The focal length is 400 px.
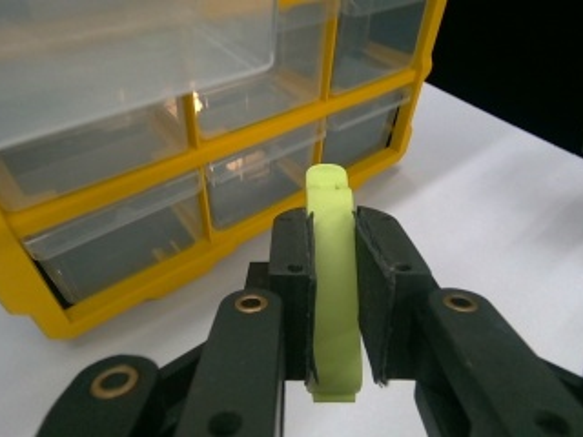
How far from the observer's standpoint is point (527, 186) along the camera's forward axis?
0.460 m

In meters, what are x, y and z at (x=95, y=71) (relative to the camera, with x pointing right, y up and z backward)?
(-0.065, 0.049, -0.130)

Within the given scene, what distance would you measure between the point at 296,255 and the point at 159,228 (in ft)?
0.781

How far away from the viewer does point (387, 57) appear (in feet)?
1.164

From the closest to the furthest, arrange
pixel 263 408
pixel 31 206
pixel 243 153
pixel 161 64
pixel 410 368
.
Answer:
pixel 263 408, pixel 410 368, pixel 161 64, pixel 31 206, pixel 243 153

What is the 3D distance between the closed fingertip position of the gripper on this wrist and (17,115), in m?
0.101

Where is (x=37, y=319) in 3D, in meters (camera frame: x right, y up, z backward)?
(-0.165, -0.066, -0.253)

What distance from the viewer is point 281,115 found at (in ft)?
1.011

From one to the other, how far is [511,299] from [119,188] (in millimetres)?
327

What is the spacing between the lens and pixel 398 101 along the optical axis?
39.4cm

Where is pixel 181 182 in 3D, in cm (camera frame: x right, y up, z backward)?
(-7.7, 2.5, -27.3)

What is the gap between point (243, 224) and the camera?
354mm

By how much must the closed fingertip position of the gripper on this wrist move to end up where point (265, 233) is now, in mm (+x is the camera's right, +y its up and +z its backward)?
(-35, -8, -267)

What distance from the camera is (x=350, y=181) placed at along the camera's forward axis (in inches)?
16.34

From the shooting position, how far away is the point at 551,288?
1.165 feet

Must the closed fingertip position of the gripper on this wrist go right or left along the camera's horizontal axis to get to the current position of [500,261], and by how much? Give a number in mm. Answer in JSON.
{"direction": "right", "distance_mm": 188}

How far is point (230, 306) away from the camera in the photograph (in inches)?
2.72

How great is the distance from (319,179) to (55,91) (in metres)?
0.092

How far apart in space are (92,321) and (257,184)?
16.7cm

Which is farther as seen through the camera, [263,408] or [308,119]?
[308,119]

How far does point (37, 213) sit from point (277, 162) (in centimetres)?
18.7

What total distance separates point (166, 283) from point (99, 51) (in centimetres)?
21.8

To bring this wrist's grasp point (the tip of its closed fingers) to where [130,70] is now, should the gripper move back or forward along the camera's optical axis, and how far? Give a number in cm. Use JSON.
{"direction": "forward", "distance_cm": 2.4}

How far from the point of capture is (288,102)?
308 mm

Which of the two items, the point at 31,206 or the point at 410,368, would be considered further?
the point at 31,206

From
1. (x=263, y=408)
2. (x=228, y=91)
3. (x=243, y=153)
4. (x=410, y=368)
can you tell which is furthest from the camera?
(x=243, y=153)

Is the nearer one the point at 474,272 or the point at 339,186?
the point at 339,186
